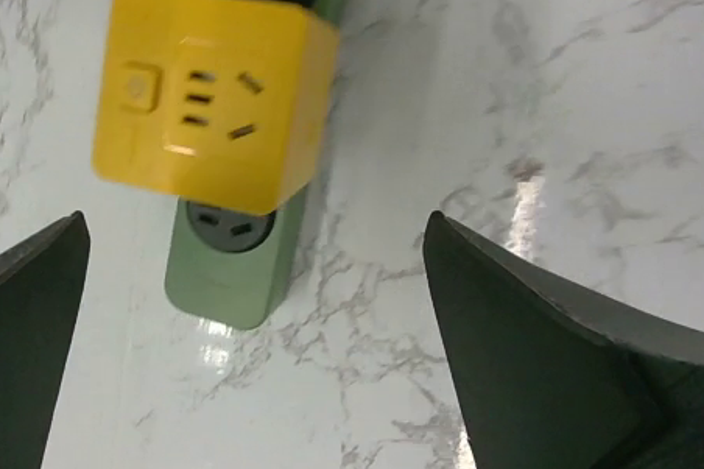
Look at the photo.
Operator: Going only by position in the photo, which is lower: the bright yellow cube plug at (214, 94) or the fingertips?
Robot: the fingertips
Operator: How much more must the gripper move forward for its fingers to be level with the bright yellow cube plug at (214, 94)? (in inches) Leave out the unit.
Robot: 1.6
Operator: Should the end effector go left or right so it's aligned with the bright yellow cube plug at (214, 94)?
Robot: left
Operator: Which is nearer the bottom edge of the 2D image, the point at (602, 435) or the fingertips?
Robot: the point at (602, 435)
